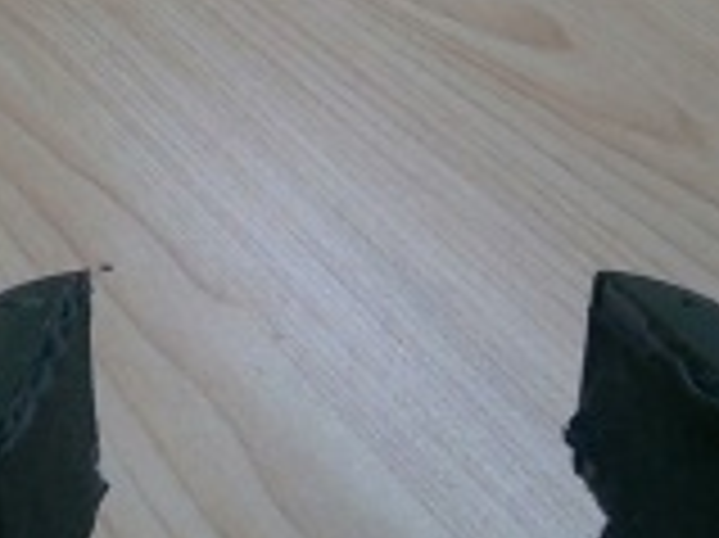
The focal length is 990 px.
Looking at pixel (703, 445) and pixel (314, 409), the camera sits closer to pixel (703, 445).
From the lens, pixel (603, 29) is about 223 millimeters away.
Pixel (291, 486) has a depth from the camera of 178 millimeters.
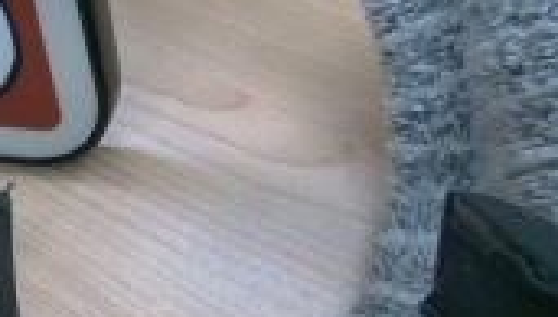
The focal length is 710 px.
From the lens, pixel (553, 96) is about 127 millimeters away.
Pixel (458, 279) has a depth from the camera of 94 millimeters.
